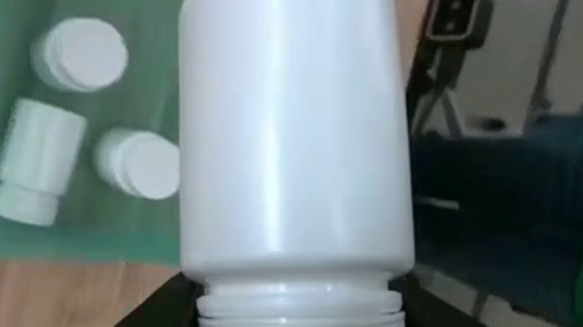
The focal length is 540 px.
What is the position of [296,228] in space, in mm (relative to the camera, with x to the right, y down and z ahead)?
(1, 10, 84)

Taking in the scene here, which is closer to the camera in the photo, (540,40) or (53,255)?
(53,255)

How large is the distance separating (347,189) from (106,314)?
337 mm

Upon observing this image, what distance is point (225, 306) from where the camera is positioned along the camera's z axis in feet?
0.278

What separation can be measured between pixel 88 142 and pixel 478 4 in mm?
347

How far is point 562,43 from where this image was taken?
90.25 inches

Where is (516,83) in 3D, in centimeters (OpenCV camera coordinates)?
(85.3, -30.1, 214.2)

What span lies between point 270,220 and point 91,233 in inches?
11.71

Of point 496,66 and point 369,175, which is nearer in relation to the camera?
point 369,175

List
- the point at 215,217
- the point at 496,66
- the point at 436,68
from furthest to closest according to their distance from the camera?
the point at 496,66 > the point at 436,68 > the point at 215,217

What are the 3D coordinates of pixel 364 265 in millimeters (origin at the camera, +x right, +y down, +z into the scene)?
(11, 16, 86)

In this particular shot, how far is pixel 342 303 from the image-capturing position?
0.083m

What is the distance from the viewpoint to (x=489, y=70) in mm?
2041

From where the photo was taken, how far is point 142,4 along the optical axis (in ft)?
1.208

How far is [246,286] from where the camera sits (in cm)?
8.6

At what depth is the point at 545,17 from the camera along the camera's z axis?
86.72 inches

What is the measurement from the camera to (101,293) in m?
0.369

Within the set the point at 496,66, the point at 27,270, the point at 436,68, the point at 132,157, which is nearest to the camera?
the point at 132,157

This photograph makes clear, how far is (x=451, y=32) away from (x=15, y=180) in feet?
1.252

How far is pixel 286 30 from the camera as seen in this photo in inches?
3.58

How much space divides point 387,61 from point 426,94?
44.3cm

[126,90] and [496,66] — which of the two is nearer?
[126,90]

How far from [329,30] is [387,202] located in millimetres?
30
